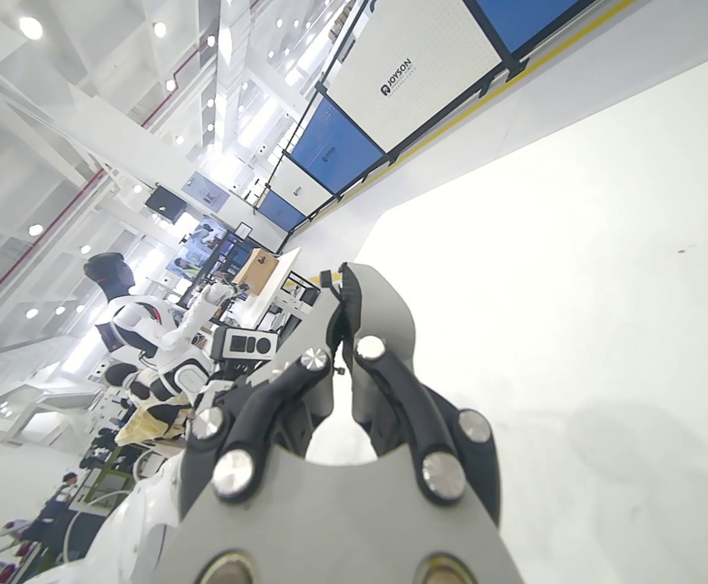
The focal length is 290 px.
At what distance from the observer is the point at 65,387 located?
457.8 centimetres

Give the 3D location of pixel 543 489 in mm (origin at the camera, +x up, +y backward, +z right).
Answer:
(-137, -194, 133)

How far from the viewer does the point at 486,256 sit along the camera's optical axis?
13.89 inches

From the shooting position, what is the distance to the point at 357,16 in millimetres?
2053

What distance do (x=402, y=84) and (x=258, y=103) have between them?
12.799 feet

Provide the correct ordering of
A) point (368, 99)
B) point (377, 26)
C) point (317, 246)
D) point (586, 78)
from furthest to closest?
point (317, 246) → point (368, 99) → point (377, 26) → point (586, 78)

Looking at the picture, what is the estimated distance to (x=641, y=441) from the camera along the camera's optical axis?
171mm

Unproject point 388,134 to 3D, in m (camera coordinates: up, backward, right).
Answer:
(1.656, -2.823, 0.385)

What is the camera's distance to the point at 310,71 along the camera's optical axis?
188.31 inches

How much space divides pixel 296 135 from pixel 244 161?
91.16 inches

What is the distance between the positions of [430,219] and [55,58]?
6.249 metres

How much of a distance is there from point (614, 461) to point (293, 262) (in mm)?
1568

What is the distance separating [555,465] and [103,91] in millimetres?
7051

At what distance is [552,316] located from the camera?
25.2cm

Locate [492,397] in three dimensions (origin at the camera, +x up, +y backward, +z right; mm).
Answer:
(-97, -254, 130)

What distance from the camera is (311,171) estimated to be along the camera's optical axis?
3.906 metres

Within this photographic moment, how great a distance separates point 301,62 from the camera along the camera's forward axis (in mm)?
4734

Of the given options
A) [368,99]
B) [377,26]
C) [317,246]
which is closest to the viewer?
[377,26]

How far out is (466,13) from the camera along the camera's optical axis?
1.740m

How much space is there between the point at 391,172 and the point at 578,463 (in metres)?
3.044

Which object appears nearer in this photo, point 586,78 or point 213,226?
point 586,78

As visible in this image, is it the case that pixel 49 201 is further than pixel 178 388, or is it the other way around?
pixel 49 201

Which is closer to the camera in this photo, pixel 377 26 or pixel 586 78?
pixel 586 78
